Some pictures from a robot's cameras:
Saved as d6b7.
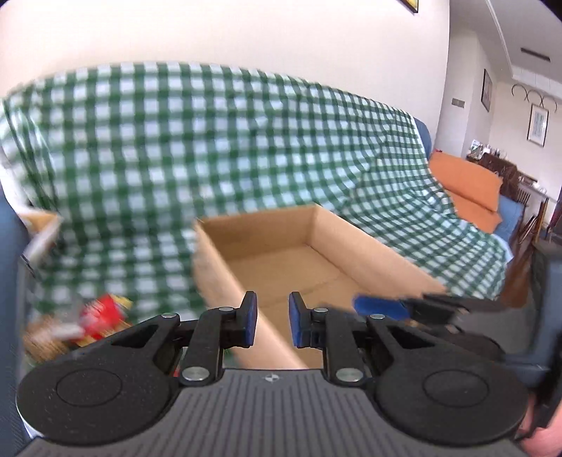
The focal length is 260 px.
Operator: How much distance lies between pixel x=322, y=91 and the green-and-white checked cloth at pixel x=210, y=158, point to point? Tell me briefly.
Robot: Approximately 0.489 meters.
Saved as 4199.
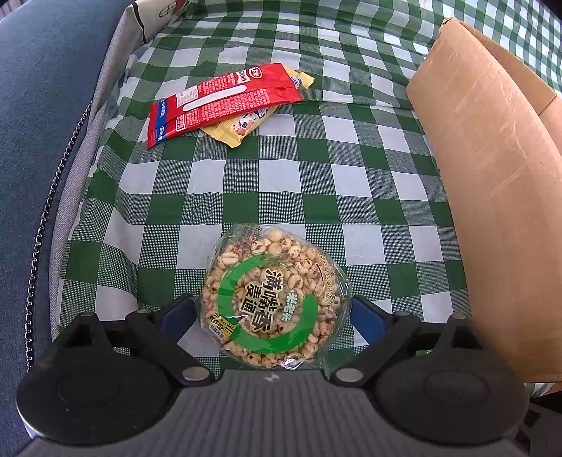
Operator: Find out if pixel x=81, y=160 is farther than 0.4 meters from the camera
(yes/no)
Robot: No.
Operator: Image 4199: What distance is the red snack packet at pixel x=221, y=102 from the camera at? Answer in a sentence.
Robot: The camera is 0.199 meters from the red snack packet at pixel x=221, y=102.
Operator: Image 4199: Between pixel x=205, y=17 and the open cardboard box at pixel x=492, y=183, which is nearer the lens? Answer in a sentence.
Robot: That would be the open cardboard box at pixel x=492, y=183.
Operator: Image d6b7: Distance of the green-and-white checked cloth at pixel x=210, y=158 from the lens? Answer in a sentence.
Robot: It's roughly 0.642 meters from the lens.
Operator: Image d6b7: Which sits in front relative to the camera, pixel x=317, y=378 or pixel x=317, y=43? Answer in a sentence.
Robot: Pixel x=317, y=378 is closer to the camera.
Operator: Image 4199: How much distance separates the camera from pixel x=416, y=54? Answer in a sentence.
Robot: It's 0.308 meters away.
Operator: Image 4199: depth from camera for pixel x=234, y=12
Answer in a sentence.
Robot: Its depth is about 0.312 meters.
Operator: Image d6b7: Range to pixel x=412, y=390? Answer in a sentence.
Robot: Its depth is about 0.049 meters.
